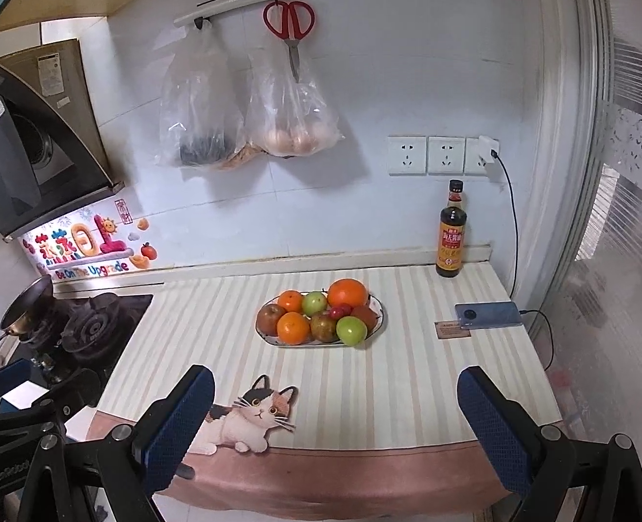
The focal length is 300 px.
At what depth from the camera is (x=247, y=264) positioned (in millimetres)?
825

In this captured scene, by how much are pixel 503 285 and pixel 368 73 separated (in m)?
0.64

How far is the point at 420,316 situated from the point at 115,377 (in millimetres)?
759

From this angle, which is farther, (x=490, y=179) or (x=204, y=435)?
(x=490, y=179)

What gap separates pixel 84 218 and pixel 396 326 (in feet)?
3.27

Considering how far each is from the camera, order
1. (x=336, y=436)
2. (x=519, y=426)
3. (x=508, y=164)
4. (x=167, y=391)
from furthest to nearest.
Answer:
(x=508, y=164), (x=167, y=391), (x=336, y=436), (x=519, y=426)

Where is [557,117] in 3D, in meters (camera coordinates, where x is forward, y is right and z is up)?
(0.392, 0.442, 0.286)

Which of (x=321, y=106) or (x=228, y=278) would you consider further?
(x=228, y=278)

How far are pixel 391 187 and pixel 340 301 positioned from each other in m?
0.29

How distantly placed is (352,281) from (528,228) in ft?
1.43

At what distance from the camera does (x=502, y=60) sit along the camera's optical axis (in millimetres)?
449

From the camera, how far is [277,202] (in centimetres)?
71.9

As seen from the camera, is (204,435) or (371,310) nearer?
(204,435)

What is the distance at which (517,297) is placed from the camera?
657 mm

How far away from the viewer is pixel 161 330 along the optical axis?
0.70 metres

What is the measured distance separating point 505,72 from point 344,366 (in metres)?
0.72

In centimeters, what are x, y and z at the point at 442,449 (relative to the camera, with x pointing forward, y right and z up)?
(38.6, 19.4, -30.2)

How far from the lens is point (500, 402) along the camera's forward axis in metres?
0.08

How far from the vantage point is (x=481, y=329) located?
0.57 metres

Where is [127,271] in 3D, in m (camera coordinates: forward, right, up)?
(0.885, -0.672, -0.023)

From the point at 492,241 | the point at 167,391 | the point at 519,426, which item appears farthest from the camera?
the point at 492,241

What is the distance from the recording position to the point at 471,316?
598 mm

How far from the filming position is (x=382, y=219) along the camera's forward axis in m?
0.73
